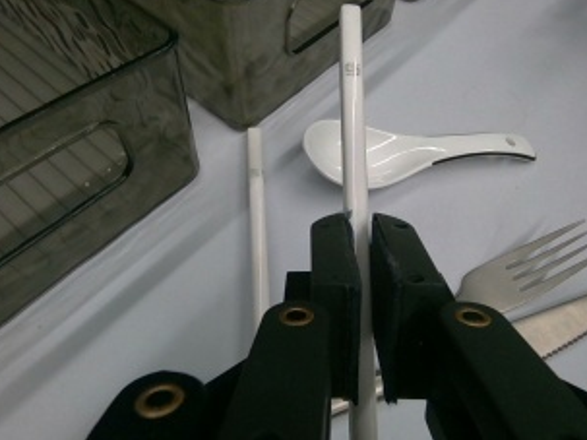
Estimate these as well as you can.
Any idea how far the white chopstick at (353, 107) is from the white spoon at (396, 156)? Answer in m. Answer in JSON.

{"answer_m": 0.105}

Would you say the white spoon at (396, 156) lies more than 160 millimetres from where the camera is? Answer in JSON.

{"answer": true}

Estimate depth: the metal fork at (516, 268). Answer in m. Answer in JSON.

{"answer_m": 0.196}

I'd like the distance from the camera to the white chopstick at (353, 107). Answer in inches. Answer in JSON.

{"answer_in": 4.7}

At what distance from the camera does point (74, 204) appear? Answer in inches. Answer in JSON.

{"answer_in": 6.6}

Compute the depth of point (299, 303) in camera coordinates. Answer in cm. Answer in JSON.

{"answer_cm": 7.3}

